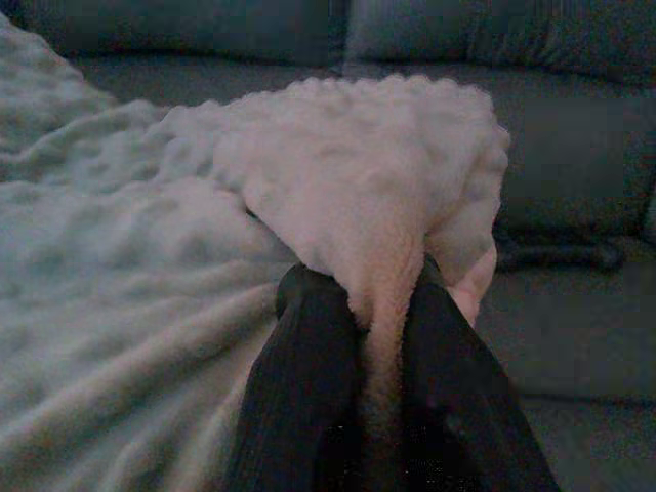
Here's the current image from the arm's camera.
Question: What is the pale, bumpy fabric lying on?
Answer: A dark grey couch

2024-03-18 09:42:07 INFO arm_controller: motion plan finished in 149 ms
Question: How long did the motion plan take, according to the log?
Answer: 149 ms

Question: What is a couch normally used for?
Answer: Sitting or lounging on

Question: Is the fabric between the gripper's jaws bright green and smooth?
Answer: No, it's pale and bumpy

Question: Calculate the distance from the point at [337, 195] to pixel [480, 253]. Use meters. Answer in a sentence.
Answer: From the point at [337, 195] to pixel [480, 253] it is 0.051 metres.

